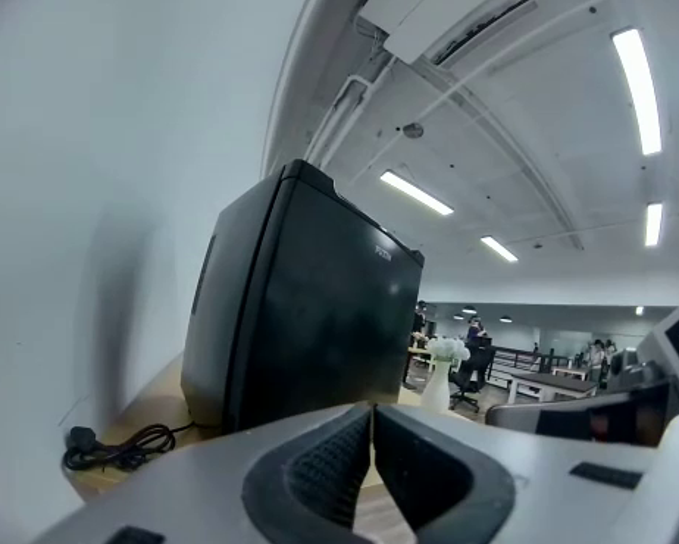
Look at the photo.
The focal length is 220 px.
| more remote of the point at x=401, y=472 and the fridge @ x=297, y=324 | fridge @ x=297, y=324 |
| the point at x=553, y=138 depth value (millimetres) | 1787 |
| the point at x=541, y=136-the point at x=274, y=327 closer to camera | point at x=274, y=327 |
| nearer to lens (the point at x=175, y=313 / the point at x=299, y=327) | point at x=299, y=327 |
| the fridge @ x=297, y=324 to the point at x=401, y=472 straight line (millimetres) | 243 |
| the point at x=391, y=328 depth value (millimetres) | 455 |
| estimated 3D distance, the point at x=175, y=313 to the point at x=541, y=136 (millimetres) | 3662 |
